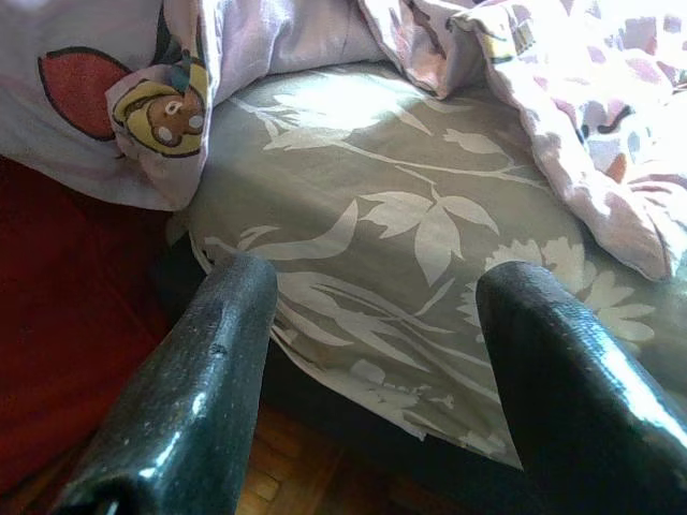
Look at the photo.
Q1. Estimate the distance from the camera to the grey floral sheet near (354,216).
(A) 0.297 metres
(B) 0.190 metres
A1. (A)

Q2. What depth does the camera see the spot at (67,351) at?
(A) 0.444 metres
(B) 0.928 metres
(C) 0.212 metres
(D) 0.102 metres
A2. (A)

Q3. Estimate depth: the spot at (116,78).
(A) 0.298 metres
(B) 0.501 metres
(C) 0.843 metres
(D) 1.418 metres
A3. (A)

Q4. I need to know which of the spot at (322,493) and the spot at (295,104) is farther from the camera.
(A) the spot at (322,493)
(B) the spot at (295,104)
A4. (A)

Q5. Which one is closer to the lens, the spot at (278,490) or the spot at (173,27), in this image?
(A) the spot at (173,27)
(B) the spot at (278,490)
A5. (A)

